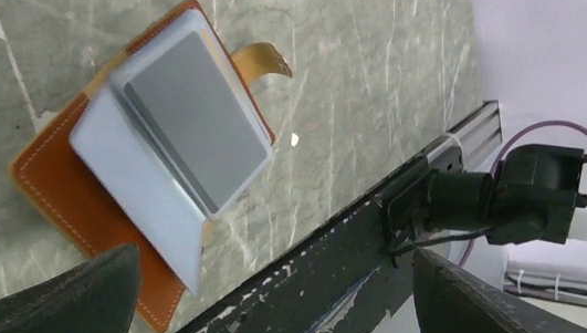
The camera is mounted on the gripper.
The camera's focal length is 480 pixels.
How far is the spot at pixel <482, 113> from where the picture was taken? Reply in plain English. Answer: Its depth is about 68.0 centimeters.
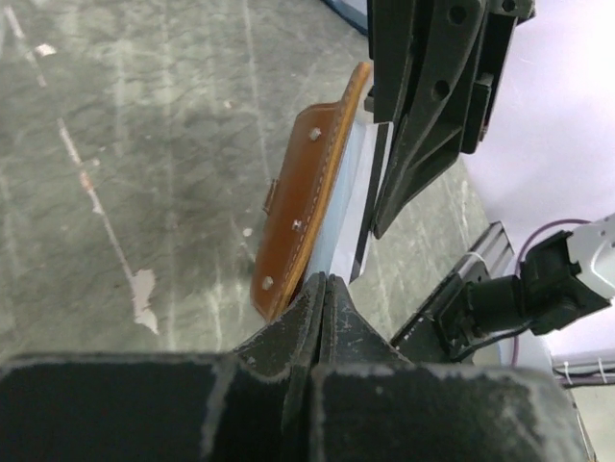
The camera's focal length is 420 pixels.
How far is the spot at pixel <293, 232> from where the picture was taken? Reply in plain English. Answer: Its depth is about 14.0 centimeters.
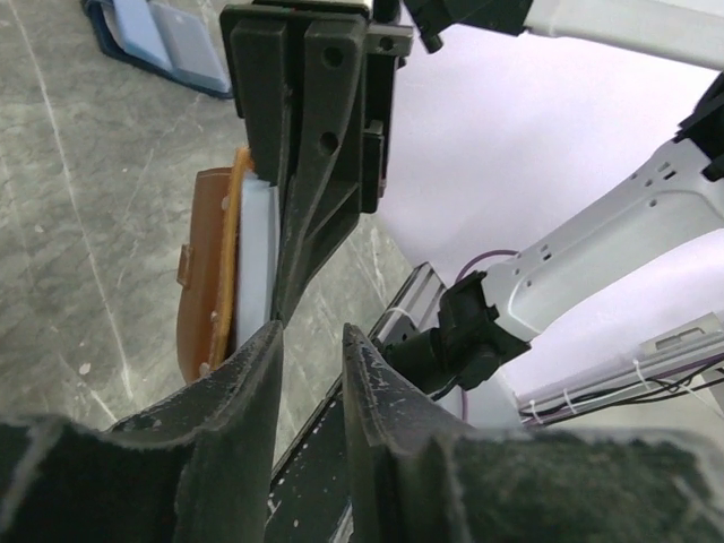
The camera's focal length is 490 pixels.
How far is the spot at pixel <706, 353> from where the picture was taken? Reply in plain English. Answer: Its depth is about 68.8 centimeters.
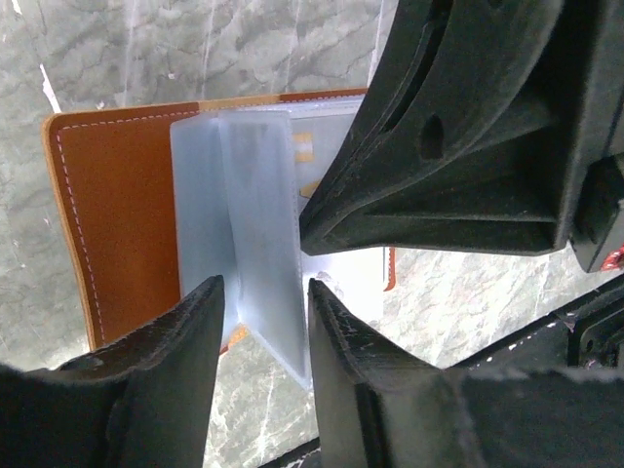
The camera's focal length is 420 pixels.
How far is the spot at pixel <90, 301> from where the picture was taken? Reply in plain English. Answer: Its depth is about 12.0 centimeters.
